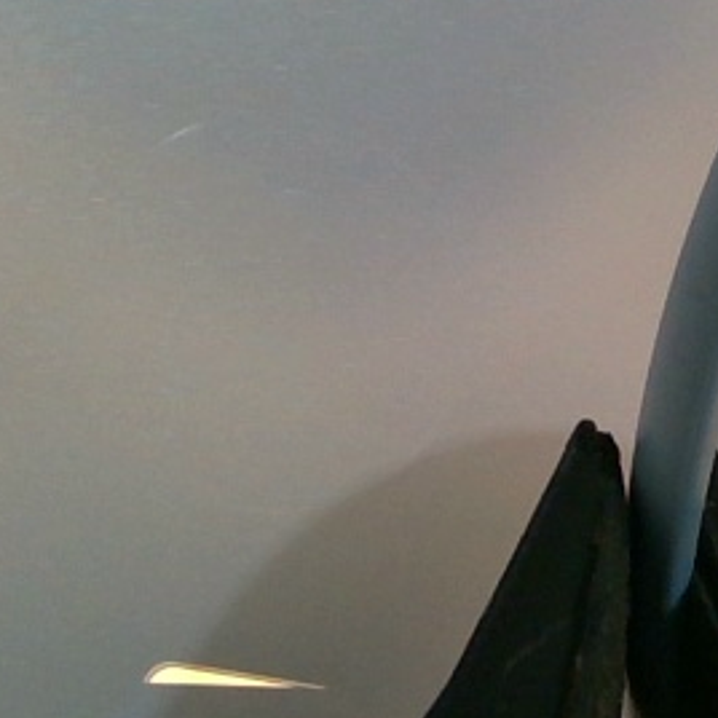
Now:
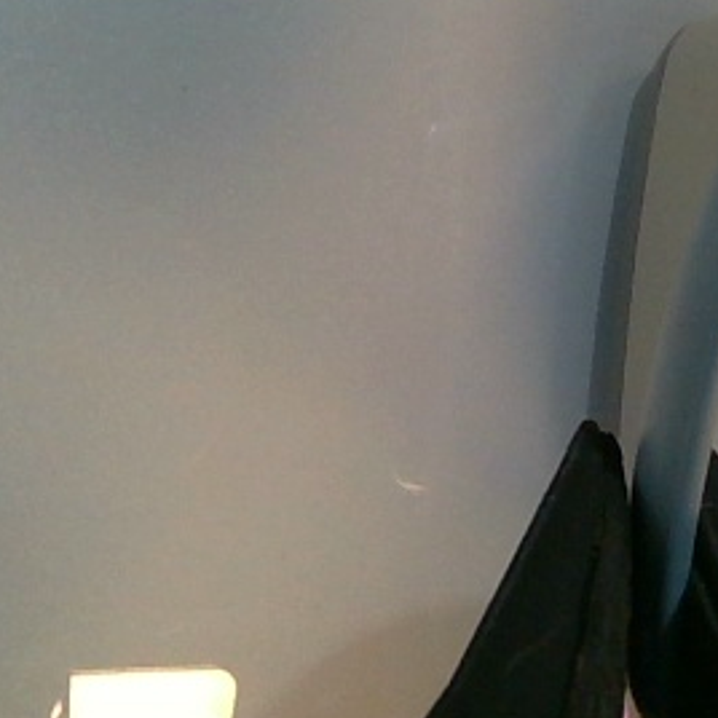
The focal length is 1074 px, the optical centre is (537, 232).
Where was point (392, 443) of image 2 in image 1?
out of view
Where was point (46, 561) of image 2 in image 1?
hidden
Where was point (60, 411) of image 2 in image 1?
hidden
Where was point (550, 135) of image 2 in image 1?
out of view
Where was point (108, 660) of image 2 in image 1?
out of view
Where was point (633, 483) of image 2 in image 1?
on the gripper
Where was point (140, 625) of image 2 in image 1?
out of view
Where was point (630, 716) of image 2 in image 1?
on the gripper
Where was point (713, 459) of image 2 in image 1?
on the gripper
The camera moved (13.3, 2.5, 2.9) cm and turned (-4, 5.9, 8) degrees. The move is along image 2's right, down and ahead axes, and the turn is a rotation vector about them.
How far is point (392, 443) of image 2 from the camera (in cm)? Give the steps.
In image 1: out of view, so can't triangulate
Depth by eye ~ 38.0 cm
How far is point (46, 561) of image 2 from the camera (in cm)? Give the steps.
In image 1: hidden, so can't triangulate
Depth by eye ~ 31.3 cm
